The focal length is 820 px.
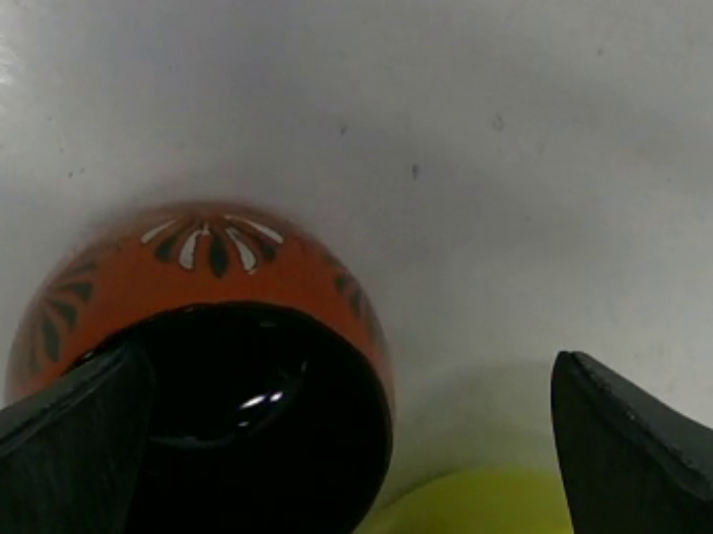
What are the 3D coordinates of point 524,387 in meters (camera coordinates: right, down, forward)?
(0.051, 0.036, 0.245)

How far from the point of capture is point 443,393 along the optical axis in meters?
0.24

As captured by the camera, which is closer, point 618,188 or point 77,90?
point 77,90

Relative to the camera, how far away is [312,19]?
184 millimetres

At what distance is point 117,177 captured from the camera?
0.19m

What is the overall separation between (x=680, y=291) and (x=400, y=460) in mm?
99

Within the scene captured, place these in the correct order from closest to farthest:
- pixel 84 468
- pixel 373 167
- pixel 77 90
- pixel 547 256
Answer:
1. pixel 84 468
2. pixel 77 90
3. pixel 373 167
4. pixel 547 256

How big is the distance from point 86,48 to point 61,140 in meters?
0.02

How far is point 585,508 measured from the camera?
0.410ft

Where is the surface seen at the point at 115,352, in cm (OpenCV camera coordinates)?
(-4.1, 1.5, 14.0)

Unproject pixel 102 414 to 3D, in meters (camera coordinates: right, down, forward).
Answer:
(-0.039, 0.023, 0.126)

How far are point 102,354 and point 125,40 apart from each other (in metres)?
0.07

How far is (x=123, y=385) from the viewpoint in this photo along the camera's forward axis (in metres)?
0.14

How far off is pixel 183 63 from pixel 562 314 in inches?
5.01

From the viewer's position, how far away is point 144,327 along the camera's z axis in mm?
148

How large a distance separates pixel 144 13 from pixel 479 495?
0.14 metres

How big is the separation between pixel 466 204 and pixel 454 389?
0.192ft

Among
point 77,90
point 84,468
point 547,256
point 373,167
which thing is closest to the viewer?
point 84,468

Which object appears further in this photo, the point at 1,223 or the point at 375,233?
the point at 375,233

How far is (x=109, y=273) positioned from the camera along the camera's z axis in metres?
0.16

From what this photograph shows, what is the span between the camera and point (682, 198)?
0.750 feet

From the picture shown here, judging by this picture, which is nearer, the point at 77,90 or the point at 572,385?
the point at 572,385

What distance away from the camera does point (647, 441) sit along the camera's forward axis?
0.317 feet
